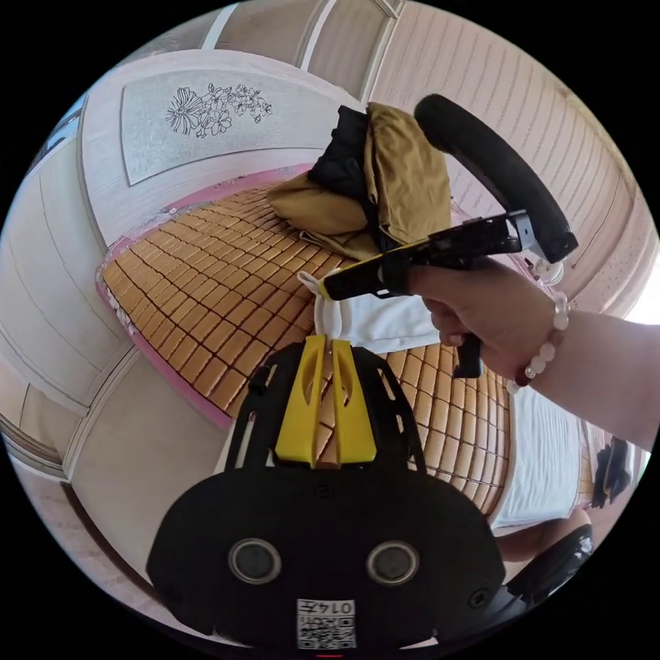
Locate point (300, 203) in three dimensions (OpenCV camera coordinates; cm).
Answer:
(-5.7, -24.3, 30.1)

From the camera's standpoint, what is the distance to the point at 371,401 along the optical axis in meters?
0.080

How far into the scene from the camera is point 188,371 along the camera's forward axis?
7.18 inches

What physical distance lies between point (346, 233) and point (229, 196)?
0.424 meters

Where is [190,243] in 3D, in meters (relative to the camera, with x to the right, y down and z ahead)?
(-0.276, -0.184, 0.293)

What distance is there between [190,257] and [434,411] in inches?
17.56

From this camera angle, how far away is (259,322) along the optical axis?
9.22 inches

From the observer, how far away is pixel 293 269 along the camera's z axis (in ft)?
0.991

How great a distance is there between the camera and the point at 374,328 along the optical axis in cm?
25.8

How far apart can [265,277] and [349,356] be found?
0.748ft

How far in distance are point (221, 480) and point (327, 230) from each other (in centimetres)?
35.8

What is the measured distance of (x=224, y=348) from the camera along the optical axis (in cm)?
20.5

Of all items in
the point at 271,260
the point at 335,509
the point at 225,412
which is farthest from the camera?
the point at 271,260

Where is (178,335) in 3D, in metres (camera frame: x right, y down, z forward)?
(-0.192, -0.003, 0.199)

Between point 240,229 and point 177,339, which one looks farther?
point 240,229

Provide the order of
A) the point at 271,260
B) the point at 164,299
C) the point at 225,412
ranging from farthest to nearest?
the point at 271,260 > the point at 164,299 > the point at 225,412

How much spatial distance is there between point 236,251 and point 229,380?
0.768ft

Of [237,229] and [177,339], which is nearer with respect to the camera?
[177,339]

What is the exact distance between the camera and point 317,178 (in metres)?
0.257

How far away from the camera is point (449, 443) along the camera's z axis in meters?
0.189

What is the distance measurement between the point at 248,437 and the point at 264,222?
44.2 centimetres

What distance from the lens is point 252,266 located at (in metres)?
0.287

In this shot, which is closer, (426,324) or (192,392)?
(192,392)
